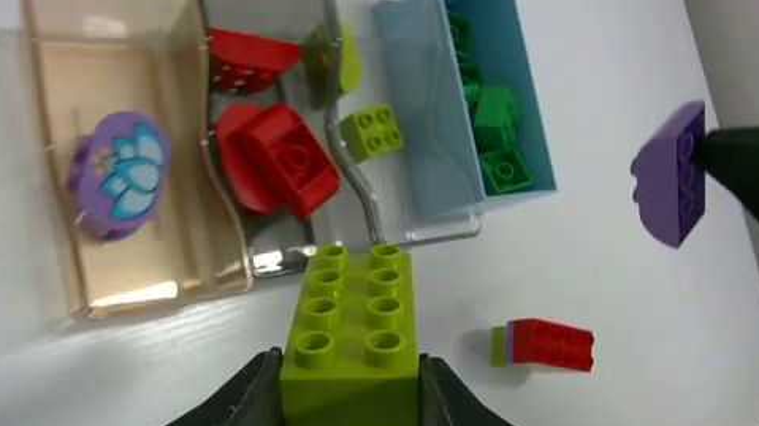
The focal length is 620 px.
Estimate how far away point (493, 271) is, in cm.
49.5
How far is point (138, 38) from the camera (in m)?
0.35
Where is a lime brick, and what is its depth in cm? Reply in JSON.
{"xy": [350, 366], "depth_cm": 14.0}
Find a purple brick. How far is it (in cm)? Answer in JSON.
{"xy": [671, 181], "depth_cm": 28.4}
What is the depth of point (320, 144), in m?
0.35
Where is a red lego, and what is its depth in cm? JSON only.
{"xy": [249, 62], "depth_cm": 36.1}
